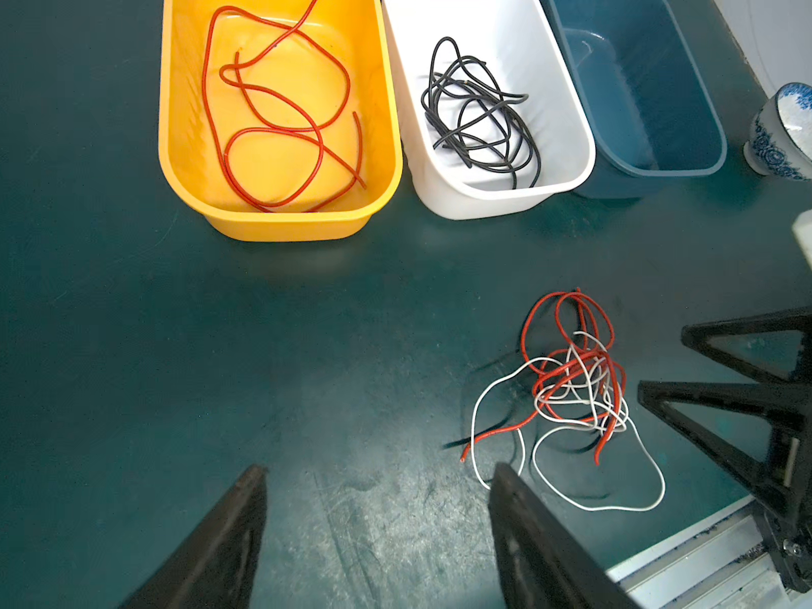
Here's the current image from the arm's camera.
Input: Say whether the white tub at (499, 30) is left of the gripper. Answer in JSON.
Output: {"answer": false}
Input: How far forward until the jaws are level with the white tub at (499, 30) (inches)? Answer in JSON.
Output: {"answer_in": 15.4}
